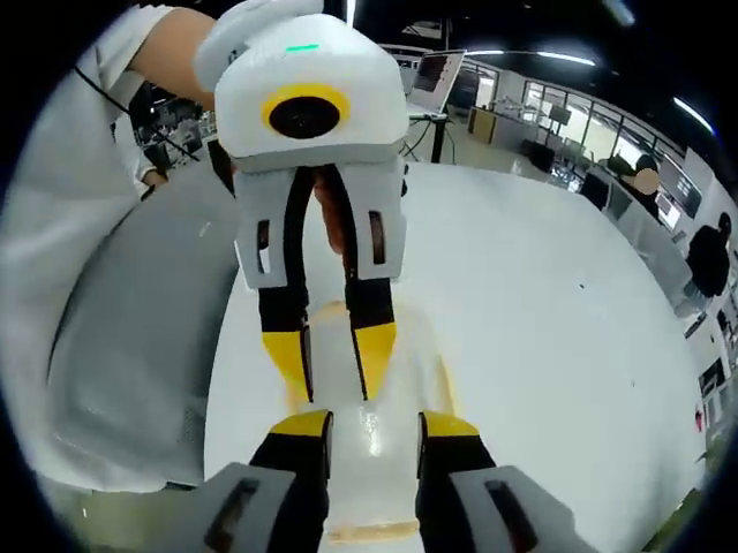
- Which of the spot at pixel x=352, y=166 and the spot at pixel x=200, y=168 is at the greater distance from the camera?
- The spot at pixel x=200, y=168
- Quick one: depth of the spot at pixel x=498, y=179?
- Around 60.5 centimeters
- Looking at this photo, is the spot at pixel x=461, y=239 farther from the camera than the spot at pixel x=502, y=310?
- Yep
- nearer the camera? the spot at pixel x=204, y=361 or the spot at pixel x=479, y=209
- The spot at pixel x=204, y=361
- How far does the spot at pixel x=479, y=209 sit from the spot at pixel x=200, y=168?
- Around 54.8 centimeters
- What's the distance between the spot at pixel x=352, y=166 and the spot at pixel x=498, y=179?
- Around 70.2 centimeters
